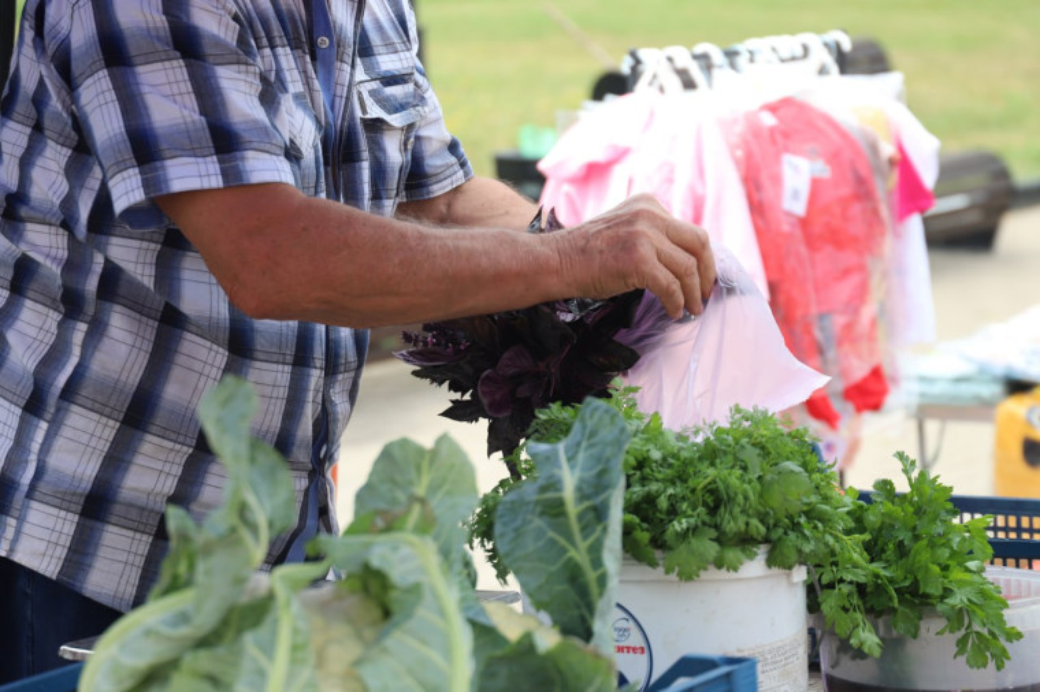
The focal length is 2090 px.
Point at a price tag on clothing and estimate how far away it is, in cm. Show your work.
Pixel: (797, 183)
Edge pixels: (795, 155), (798, 216)
Apparent size = sqrt((798 - 795)^2 + (216 - 155)^2) = 61 px
Actual size ≈ 10.2 cm
Distance from the camera = focal length * actual size / apparent size = 2090 * 10.2 / 61 = 349.5 cm
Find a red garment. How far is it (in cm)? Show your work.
Pixel: (819, 244)
Edge pixels: (783, 99), (857, 408)
Apparent size = sqrt((857 - 783)^2 + (408 - 99)^2) = 318 px
Actual size ≈ 53.6 cm
Distance from the camera = focal length * actual size / apparent size = 2090 * 53.6 / 318 = 352.3 cm
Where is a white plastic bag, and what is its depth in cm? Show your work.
Pixel: (723, 360)
Edge pixels: (638, 398), (777, 333)
Apparent size = sqrt((777 - 638)^2 + (398 - 333)^2) = 153 px
Actual size ≈ 15.2 cm
Distance from the camera = focal length * actual size / apparent size = 2090 * 15.2 / 153 = 207.6 cm
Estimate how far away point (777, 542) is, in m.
1.805
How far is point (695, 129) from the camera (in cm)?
341.5
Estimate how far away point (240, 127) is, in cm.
195.2
